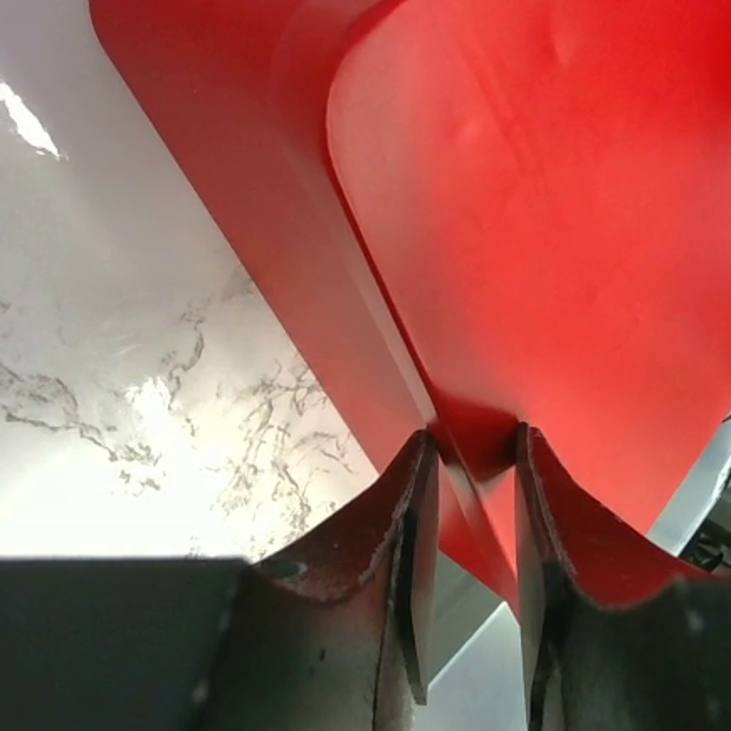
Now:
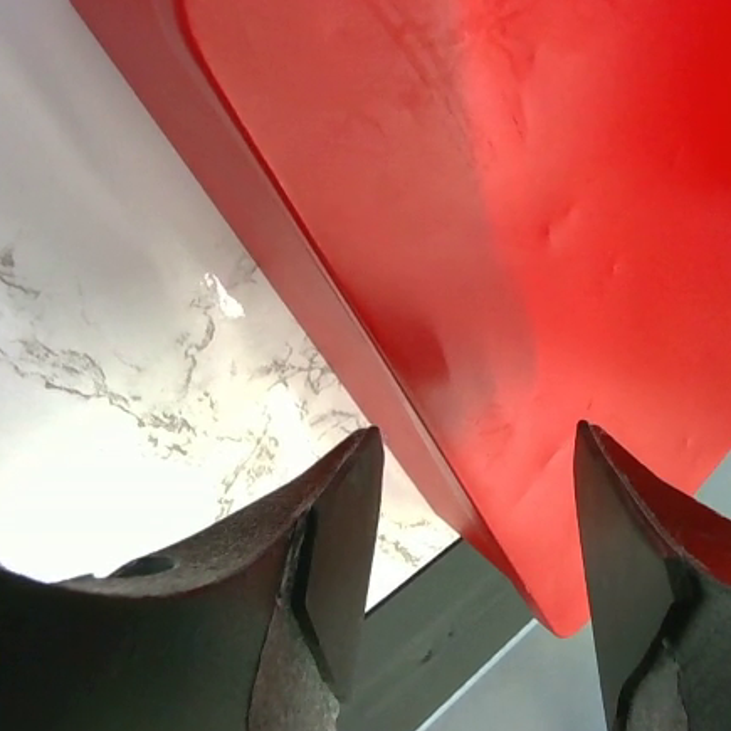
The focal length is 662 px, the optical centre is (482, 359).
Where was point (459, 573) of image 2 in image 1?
hidden
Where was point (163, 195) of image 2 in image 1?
[164, 192]
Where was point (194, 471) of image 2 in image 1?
[167, 507]
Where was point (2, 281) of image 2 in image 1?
out of view
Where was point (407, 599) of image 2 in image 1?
hidden
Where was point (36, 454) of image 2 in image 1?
out of view
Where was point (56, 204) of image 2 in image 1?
[39, 198]
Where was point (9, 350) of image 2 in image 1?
out of view
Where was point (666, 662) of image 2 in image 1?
on the gripper
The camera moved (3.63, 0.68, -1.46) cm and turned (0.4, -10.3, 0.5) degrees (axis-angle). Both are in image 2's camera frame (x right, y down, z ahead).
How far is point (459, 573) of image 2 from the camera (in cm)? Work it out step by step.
Match in image 1: hidden, so can't triangulate
Depth by eye ≈ 32.3 cm
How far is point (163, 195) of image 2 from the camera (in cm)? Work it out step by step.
Match in image 1: (164, 192)
Lens distortion: small
With the camera's turn undone = (164, 192) rotated by (-0.4, 10.3, -0.5) degrees = (299, 210)
Disparity in x = 299 − 163 = 136 px
Pixels from centre = 299 − 482 = -183 px
Depth = (focal length × move right − pixels from centre × move ahead) ÷ disparity = (662 × 3.63 − (-183) × (-1.46)) ÷ 136 = (2403.06 − 267.18) ÷ 136 = 2135.88 ÷ 136 = 15.7 cm
